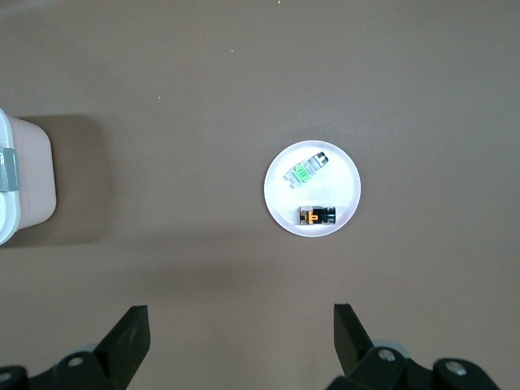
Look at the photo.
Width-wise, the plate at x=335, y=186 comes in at 18 centimetres.
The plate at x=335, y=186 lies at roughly 61 centimetres from the camera.
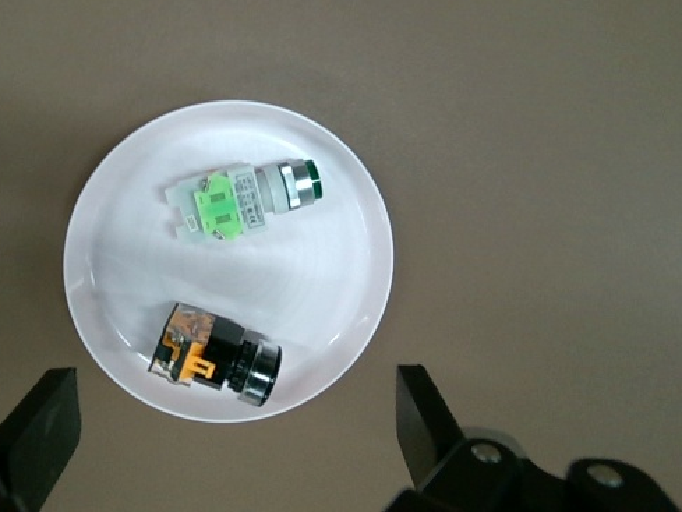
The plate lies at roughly 32 centimetres from the camera.
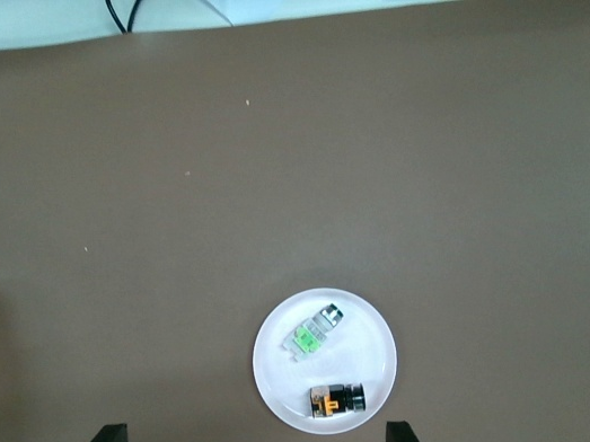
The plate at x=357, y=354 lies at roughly 57 centimetres from the camera.
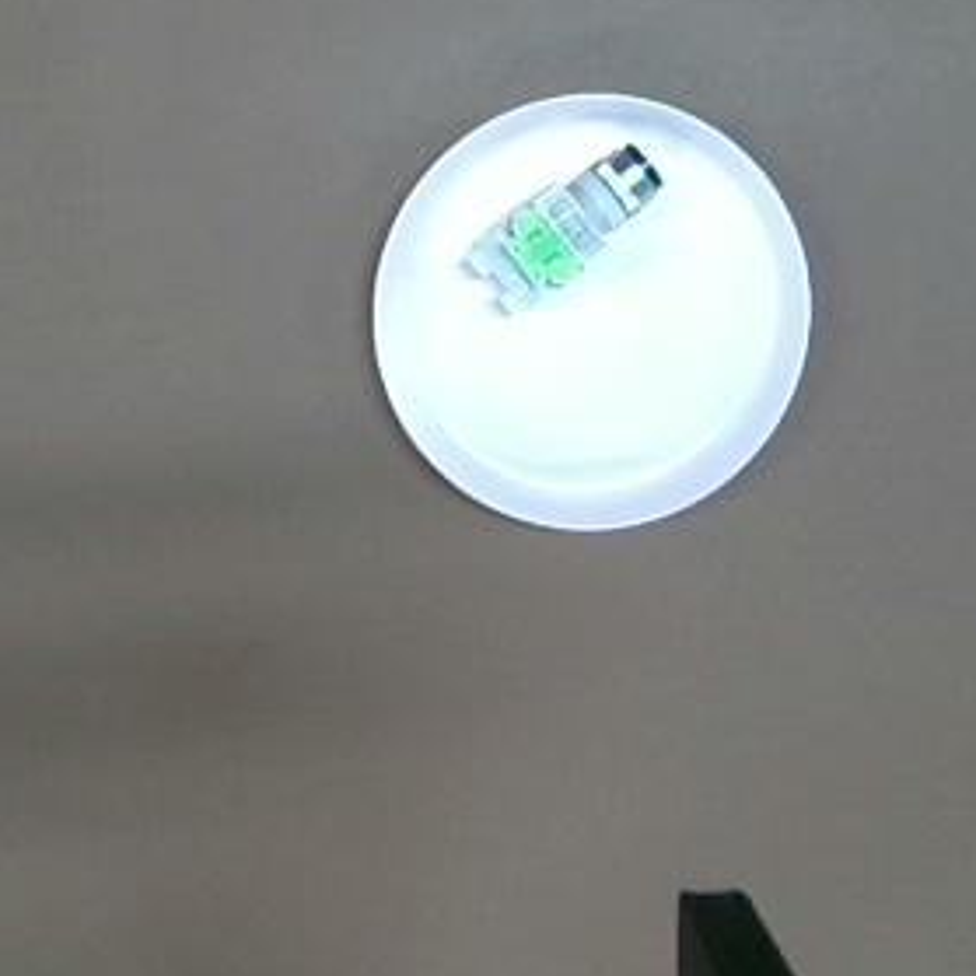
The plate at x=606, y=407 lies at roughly 59 centimetres from the camera.
